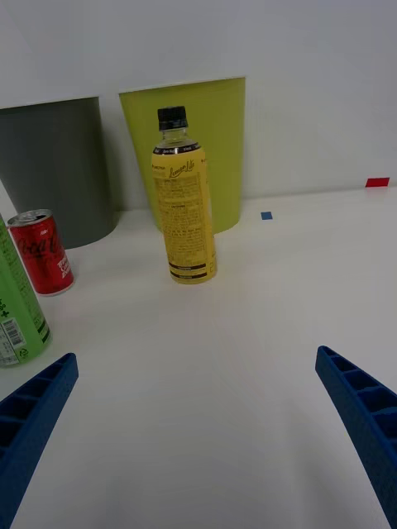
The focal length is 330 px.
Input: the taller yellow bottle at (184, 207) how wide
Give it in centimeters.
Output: Roughly 6.2 centimeters.
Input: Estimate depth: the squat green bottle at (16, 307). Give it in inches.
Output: Roughly 11.7 inches.
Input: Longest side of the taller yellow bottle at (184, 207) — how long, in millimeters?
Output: Roughly 195 millimeters.
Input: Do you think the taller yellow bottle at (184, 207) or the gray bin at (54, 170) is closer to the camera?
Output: The taller yellow bottle.
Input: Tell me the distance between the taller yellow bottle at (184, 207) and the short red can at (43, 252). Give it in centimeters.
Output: Roughly 18.7 centimeters.
